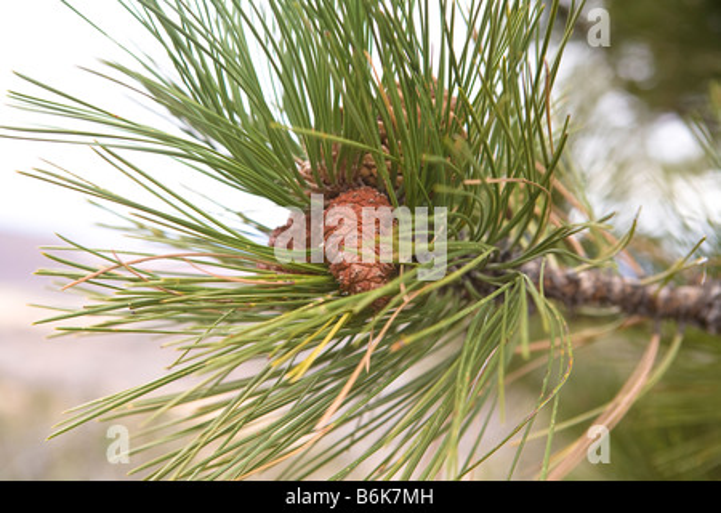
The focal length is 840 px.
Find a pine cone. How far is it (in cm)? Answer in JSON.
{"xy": [340, 233], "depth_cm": 32.8}
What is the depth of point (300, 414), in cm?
35.0
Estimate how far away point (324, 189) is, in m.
0.35
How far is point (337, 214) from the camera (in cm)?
33.3
